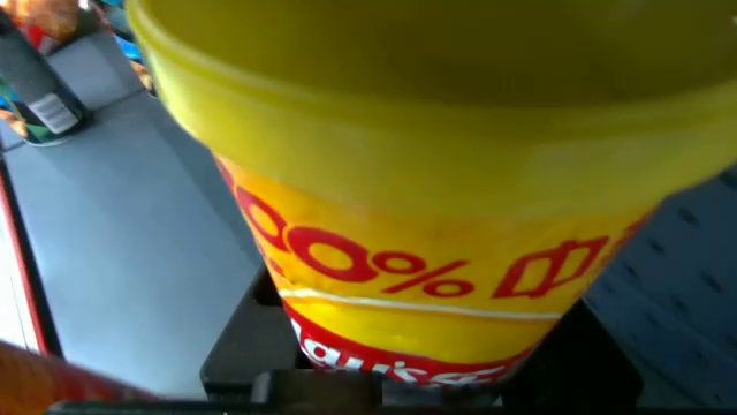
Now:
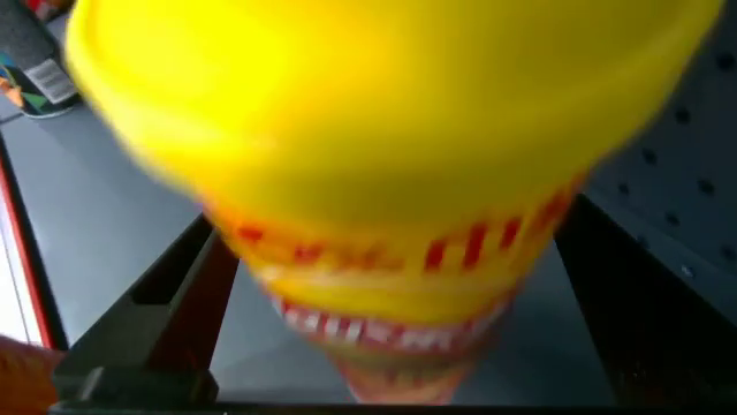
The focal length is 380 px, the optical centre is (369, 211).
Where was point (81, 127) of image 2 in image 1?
[79, 154]
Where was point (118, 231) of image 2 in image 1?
[111, 251]
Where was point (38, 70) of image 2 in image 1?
[41, 104]
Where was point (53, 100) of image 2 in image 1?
[54, 131]
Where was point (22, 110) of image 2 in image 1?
[25, 139]
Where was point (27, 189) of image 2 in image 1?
[28, 213]
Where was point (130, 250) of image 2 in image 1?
[122, 270]
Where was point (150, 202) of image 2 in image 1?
[141, 225]
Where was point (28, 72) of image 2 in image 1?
[32, 105]
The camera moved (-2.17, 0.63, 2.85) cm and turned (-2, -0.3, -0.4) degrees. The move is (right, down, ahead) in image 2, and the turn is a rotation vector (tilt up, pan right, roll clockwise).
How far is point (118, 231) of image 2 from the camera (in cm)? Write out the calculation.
Same point in image 1: (111, 251)
Lens distortion: small
Without the rotation = (111, 251) rotated by (2, 0.3, 0.4) degrees = (114, 236)
Parallax in y = 236 − 231 = 5 px, too small to triangulate
Depth ≈ 27.7 cm
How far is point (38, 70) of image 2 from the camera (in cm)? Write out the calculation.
Same point in image 1: (41, 104)
Lens distortion: small
Without the rotation = (41, 104) rotated by (2, 0.3, 0.4) degrees = (42, 88)
Parallax in y = 88 − 70 = 18 px
Pixels from centre = 88 − 211 = -123 px
Depth = (focal length × move down − pixels from centre × move ahead) / parallax = (380 × 0.63 − (-123) × 2.85) / 18 = (239.4 − (-350.55)) / 18 = 589.95 / 18 = 32.8 cm
